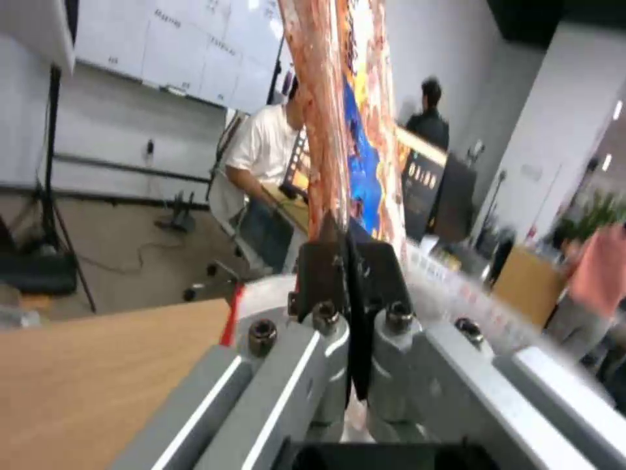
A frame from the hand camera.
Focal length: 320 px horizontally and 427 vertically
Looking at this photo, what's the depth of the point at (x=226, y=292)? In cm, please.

Roughly 230.5 centimeters.

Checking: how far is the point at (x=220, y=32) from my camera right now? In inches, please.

It's about 107.8 inches away.

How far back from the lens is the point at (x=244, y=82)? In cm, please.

The camera is 305.3 centimeters from the point at (x=244, y=82).

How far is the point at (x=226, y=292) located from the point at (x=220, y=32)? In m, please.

Best guess: 1.683 meters.

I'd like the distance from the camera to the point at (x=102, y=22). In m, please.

Approximately 2.166 meters.

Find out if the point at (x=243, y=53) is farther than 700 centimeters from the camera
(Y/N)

N.

